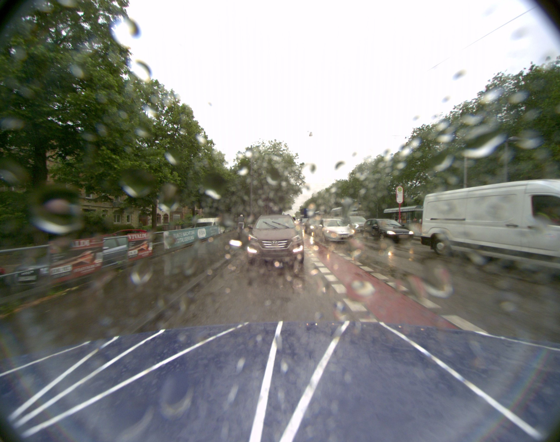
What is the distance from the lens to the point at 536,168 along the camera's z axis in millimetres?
21114

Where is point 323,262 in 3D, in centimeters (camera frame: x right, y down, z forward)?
(154, 142, 706)

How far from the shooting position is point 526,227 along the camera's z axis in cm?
483

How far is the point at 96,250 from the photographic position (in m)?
4.86

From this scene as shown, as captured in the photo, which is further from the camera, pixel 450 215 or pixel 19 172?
pixel 19 172

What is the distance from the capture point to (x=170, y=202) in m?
30.3

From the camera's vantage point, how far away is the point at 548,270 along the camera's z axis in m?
4.44

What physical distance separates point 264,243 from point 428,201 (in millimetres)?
7086

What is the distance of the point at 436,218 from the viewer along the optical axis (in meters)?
7.55

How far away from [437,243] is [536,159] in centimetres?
2729

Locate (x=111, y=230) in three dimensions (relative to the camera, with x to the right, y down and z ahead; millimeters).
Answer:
(-19601, 808, 22769)

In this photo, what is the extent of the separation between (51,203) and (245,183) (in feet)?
94.1

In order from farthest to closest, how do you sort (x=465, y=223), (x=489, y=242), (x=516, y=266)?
(x=465, y=223), (x=489, y=242), (x=516, y=266)

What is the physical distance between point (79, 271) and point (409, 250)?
528 inches

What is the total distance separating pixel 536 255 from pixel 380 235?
6.95 m

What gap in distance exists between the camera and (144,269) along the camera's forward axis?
6.20 m

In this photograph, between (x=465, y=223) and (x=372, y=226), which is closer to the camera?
(x=465, y=223)

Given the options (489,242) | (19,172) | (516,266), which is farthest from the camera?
(19,172)

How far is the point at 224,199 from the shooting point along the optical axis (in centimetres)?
3462

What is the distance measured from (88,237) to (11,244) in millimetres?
6141

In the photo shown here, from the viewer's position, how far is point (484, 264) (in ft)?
21.0

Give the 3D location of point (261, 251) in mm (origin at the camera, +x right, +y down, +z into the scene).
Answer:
(-568, 834, 5741)

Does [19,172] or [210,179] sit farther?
[210,179]
